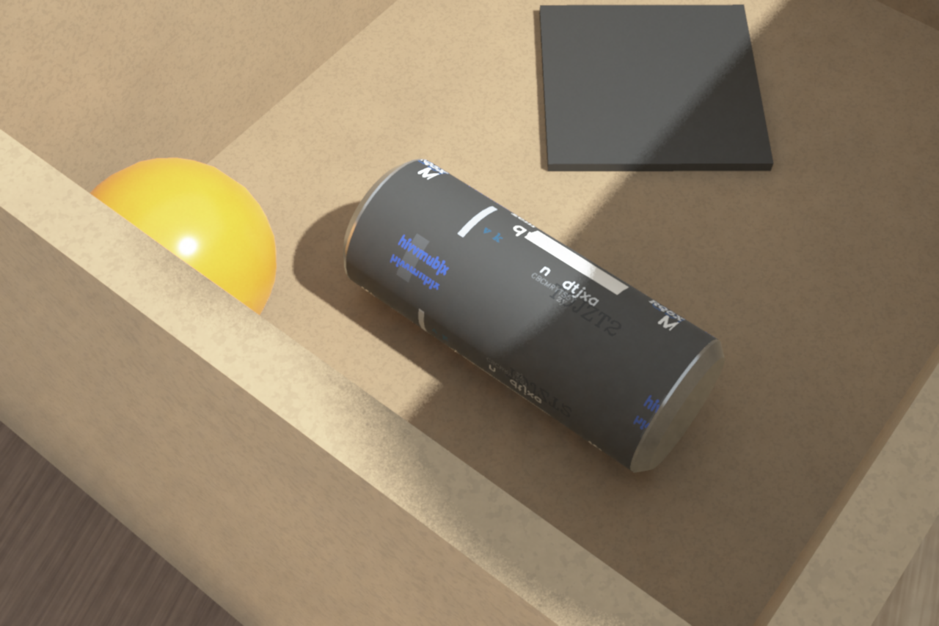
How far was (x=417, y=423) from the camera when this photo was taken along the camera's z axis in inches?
16.42

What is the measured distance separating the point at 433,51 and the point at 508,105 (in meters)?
0.046

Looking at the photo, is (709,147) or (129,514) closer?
(129,514)

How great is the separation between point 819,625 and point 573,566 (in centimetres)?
3.4

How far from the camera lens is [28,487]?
407 mm

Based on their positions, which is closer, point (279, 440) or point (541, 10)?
point (279, 440)

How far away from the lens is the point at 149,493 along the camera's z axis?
1.029ft

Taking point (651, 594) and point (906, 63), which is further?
point (906, 63)

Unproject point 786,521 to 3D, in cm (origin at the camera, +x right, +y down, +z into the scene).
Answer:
(10.8, 7.2, 39.8)

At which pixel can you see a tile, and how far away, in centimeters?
(651,89), 49.7 centimeters

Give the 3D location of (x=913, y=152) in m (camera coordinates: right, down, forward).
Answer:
(0.186, -0.067, 0.485)

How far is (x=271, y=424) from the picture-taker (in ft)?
0.598

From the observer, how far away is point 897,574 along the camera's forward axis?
6.42 inches

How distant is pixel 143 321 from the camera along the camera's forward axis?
0.621 feet

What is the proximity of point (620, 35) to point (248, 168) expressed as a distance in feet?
0.571

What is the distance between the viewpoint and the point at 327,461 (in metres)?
0.177

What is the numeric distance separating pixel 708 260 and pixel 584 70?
0.107m

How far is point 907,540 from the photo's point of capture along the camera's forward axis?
166 millimetres
